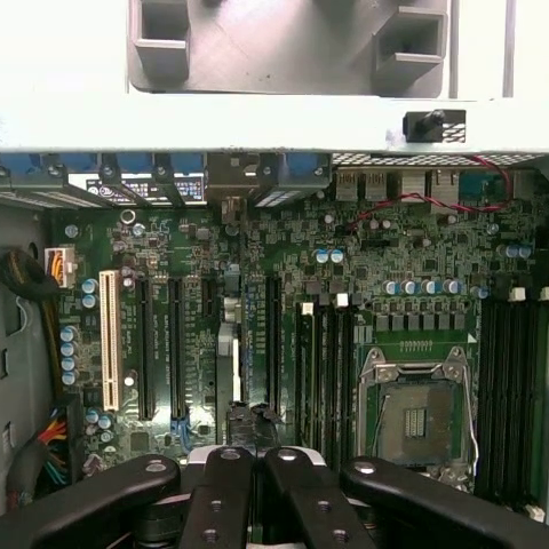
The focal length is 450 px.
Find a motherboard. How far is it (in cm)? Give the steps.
Pixel: (329, 309)
Endpoints: (60, 321), (492, 333)
Apparent size = √((492 - 60)² + (333 - 321)²) = 432 px
Physical size ≈ 28.1 cm
Distance = focal length × physical size / apparent size = 450 × 28.1 / 432 = 29.3 cm
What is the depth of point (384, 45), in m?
0.286
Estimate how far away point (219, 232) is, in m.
0.285
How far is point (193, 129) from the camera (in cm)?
13.2
